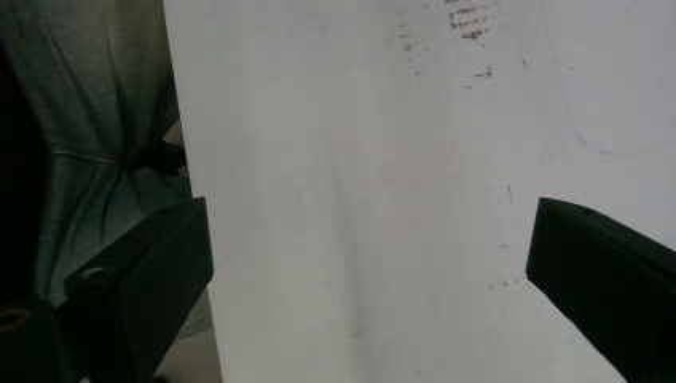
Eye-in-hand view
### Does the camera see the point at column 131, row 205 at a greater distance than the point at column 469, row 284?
yes

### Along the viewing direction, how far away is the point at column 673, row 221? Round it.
around 27 cm

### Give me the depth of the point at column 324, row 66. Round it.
around 27 cm

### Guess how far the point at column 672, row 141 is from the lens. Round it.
around 27 cm

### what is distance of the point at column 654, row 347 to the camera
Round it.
around 6 cm

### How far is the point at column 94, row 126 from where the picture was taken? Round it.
around 38 cm

